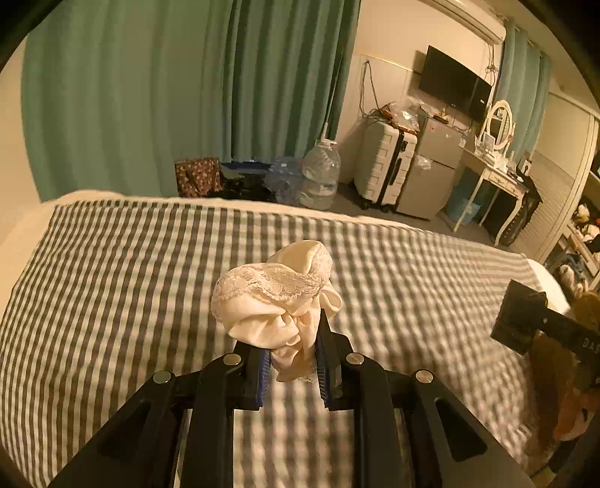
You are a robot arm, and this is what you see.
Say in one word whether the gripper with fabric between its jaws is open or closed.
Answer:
Closed
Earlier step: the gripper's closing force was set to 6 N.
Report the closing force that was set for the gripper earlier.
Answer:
The closing force was set to 6 N.
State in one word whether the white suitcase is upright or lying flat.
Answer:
Upright
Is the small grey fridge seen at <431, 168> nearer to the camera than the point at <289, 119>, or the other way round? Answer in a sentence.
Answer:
The closer one is the small grey fridge seen at <431, 168>.
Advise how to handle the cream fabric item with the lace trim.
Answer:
Hold it gently but securely so the delicate lace doesn't snag or tear.
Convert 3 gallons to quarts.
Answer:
12 quarts
